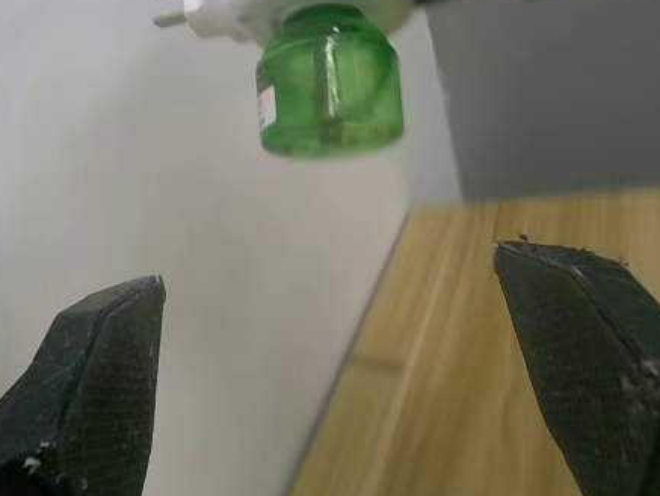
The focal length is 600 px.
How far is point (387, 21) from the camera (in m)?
0.166
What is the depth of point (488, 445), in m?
0.345
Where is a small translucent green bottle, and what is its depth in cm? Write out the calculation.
Pixel: (330, 93)
Endpoints: (322, 6), (334, 156)
Apparent span = √((334 − 322)² + (156 − 6)²) = 150 px
Actual span ≈ 3.9 cm
Depth = focal length × actual span / apparent span = 600 × 3.9 / 150 = 15.6 cm
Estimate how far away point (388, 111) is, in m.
0.161
